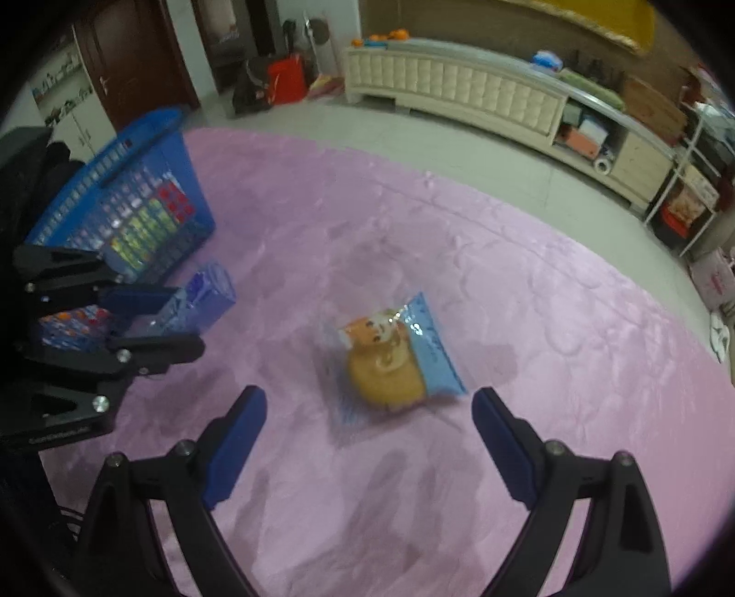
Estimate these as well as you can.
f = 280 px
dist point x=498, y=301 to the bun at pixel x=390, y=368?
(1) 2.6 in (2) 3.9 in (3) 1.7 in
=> 2
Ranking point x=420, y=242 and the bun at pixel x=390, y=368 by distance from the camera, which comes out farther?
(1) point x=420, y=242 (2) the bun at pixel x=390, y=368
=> 1
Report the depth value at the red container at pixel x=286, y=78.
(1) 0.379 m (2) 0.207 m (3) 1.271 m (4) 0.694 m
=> 3
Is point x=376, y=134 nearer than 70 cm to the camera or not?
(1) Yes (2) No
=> 2
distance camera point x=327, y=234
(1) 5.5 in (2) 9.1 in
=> 2
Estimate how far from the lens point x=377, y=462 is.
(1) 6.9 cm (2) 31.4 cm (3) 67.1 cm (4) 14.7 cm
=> 4
